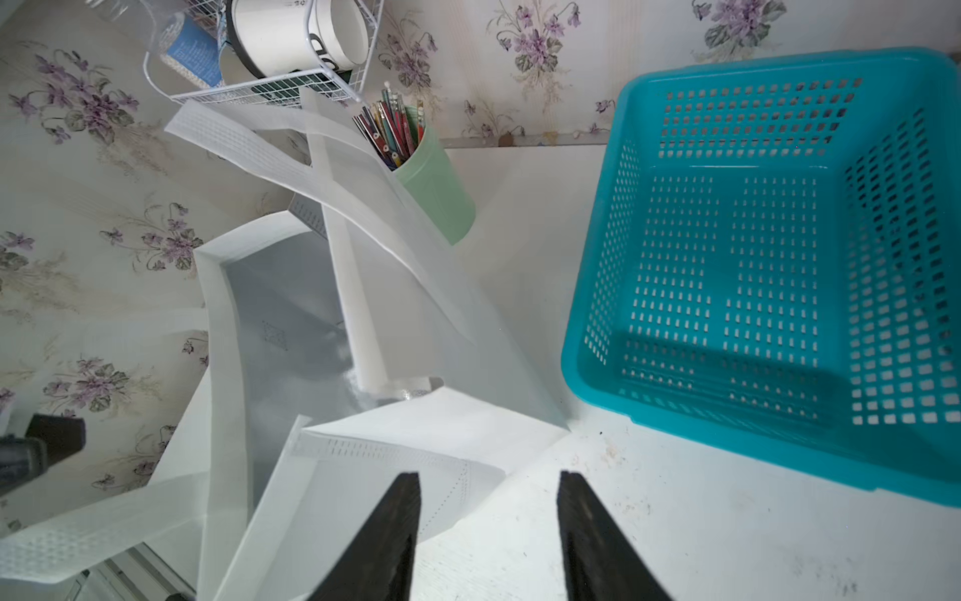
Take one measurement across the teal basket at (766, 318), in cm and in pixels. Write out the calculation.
True size ≈ 35.8 cm
Edges: (761, 60), (761, 460)
Size in pixels = 460 - 60 = 400 px
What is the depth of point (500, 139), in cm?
59.6
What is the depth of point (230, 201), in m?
0.640
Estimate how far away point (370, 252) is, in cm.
15.9
